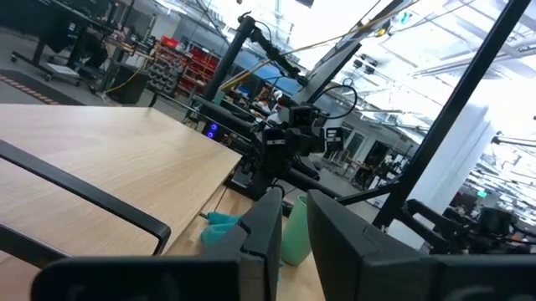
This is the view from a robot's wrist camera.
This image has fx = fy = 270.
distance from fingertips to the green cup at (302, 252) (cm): 38
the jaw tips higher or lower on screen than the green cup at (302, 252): higher
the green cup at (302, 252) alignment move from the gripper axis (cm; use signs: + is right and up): [4, -26]
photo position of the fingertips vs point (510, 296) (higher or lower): higher
